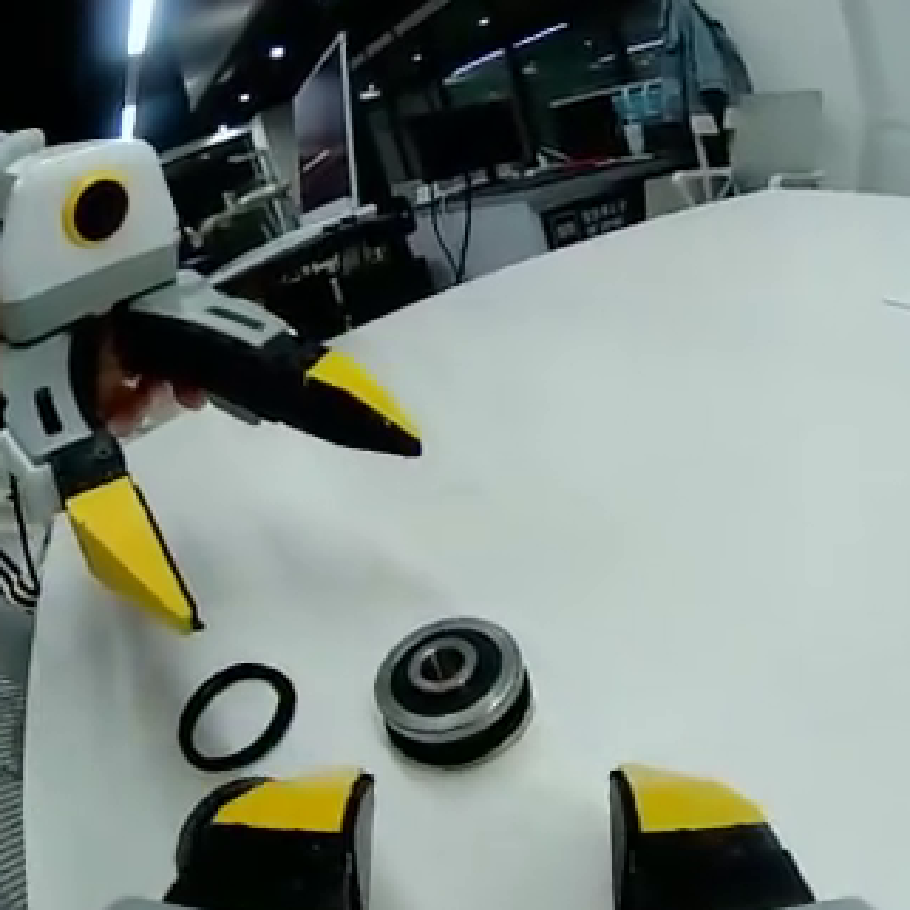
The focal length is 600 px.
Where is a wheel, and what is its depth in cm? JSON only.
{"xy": [452, 690], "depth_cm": 14.9}
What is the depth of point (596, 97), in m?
2.549
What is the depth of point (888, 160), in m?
0.807
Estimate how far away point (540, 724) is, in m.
0.154
